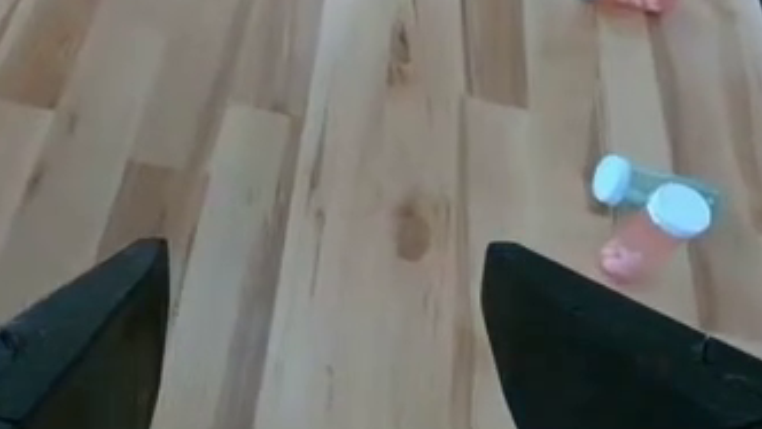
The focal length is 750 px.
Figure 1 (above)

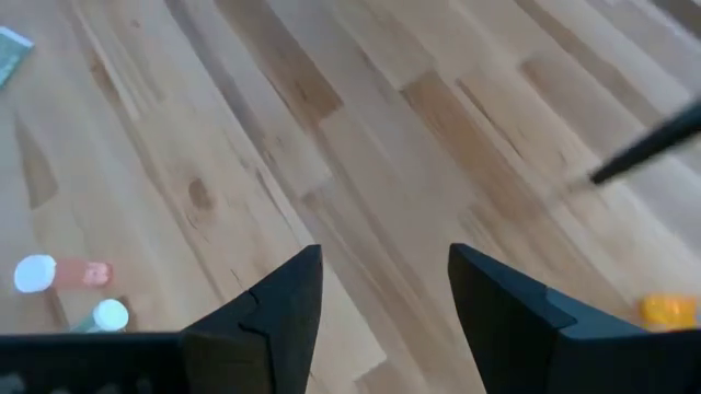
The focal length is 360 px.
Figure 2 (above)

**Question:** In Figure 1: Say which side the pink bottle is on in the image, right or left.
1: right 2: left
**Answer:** 1

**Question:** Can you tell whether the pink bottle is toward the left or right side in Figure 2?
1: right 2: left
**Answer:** 2

